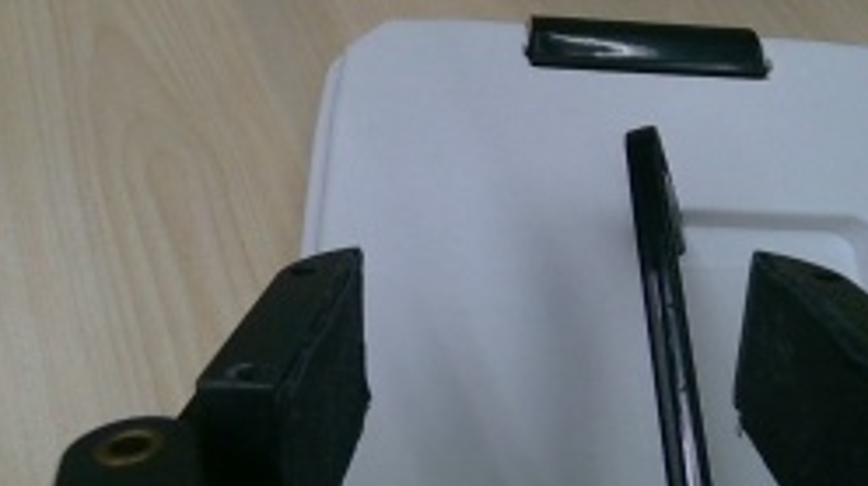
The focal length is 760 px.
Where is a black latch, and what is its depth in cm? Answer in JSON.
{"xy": [642, 47], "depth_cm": 21.4}
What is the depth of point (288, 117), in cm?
22.9
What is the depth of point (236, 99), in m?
0.230
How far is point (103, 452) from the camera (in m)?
0.067
